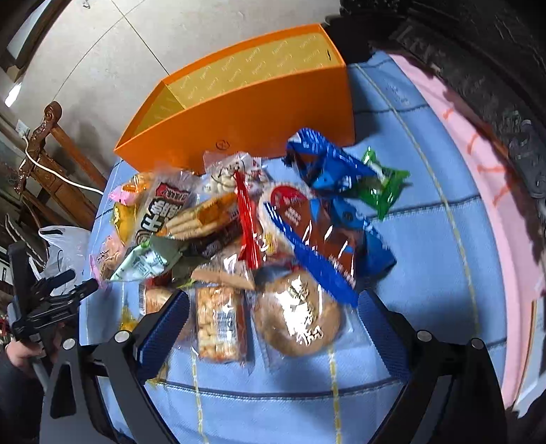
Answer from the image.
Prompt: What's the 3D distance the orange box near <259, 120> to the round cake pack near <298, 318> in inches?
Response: Just about 7.9 inches.

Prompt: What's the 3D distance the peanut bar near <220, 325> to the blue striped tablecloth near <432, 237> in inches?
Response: Just about 8.9 inches.

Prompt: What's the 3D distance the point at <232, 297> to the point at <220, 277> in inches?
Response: Just about 1.0 inches.

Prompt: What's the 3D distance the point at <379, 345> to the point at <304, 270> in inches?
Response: Just about 4.3 inches.

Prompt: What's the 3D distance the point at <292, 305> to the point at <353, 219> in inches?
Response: Just about 3.4 inches.

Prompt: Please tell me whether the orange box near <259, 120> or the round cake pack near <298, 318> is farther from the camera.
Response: The orange box, it's more distant.

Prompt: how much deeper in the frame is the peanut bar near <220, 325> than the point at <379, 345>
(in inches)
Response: The peanut bar near <220, 325> is farther by 4.3 inches.

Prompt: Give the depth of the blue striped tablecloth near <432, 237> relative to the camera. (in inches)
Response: Roughly 6.9 inches from the viewpoint.

